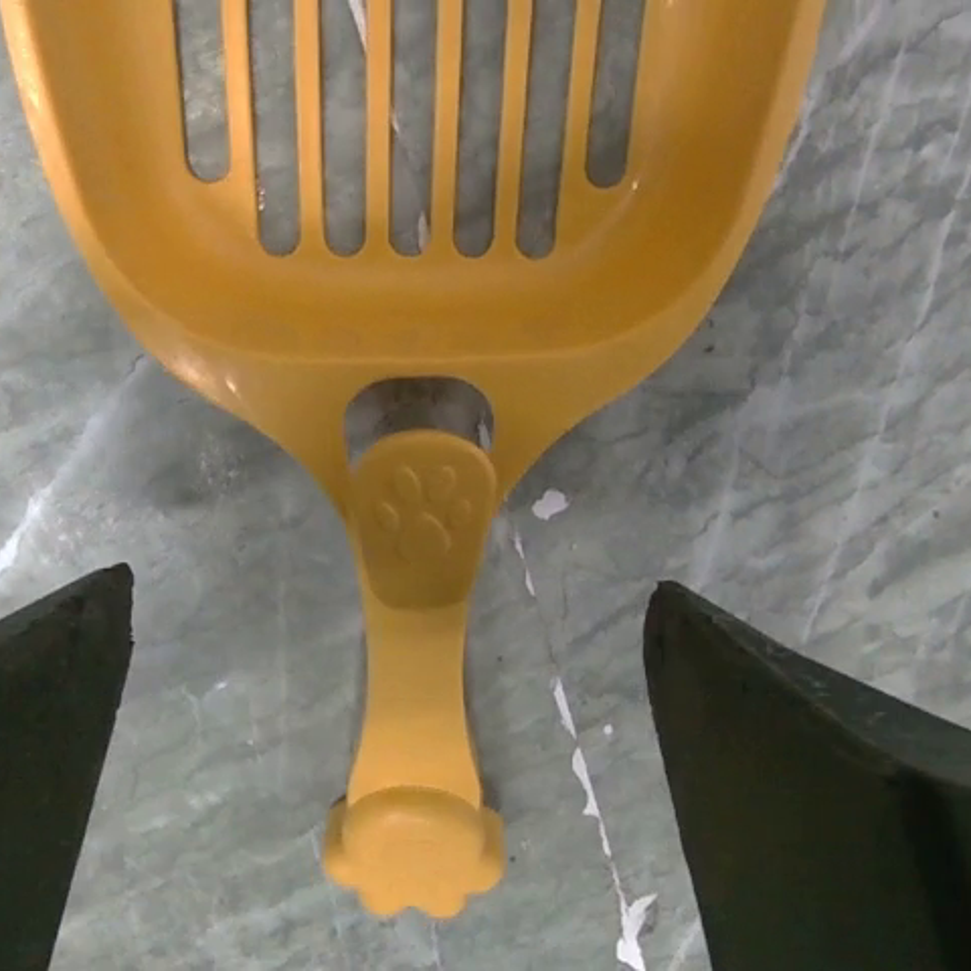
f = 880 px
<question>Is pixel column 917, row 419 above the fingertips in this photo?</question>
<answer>yes</answer>
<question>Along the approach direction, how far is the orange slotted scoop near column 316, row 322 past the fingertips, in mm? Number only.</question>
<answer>27</answer>
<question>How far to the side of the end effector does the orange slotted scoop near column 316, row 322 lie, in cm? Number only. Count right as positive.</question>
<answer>-1.1</answer>
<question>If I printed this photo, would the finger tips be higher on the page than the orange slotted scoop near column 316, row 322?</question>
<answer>no</answer>
